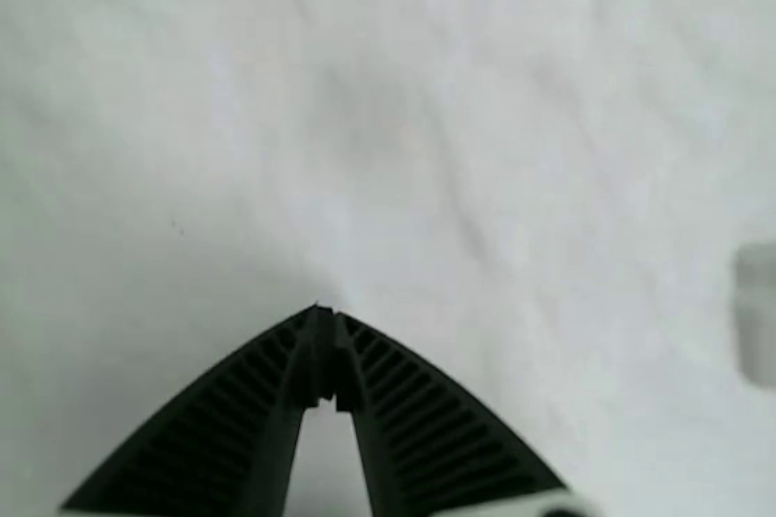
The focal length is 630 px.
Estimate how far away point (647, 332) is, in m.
0.127
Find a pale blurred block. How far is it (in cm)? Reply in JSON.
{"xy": [773, 314], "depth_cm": 12.4}
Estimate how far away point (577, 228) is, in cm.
12.3
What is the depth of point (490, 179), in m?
0.123
